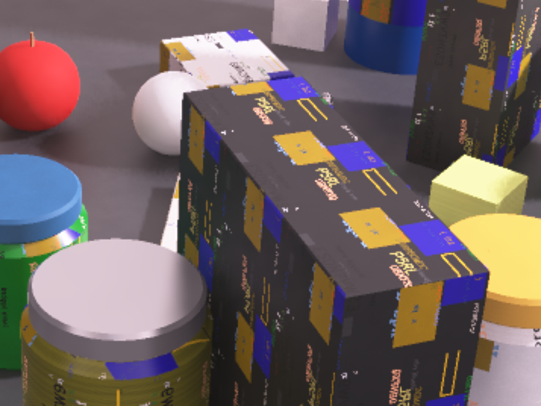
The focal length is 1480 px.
Q1. Compared with the jar at pixel 523,384, is the spot at 353,335 farther from the camera? Answer yes or no.
A1. No.

Q2. Which of these two is further from the camera: the ball at pixel 162,109, the spot at 455,288? Tell me briefly.
A2. That's the ball at pixel 162,109.

Q3. Give me the range from the camera to the box at pixel 490,26. Tell me briefly.
A3. 957 millimetres, roughly.

Q4. The spot at 209,327 or the spot at 409,47: which one is nearer the camera? Tell me briefly.
A4. The spot at 209,327, I think.

Q5. Of the spot at 185,221 and the spot at 447,70, which sits deeper in the scene? Tell me briefly.
A5. The spot at 447,70 is more distant.

Q6. Quick check: how far is the ball at pixel 162,109 from the jar at pixel 523,384? Tell me briefly.
A6. Best guess: 412 millimetres.

Q7. The spot at 243,55 — depth? Tell me briefly.
A7. About 1094 millimetres.

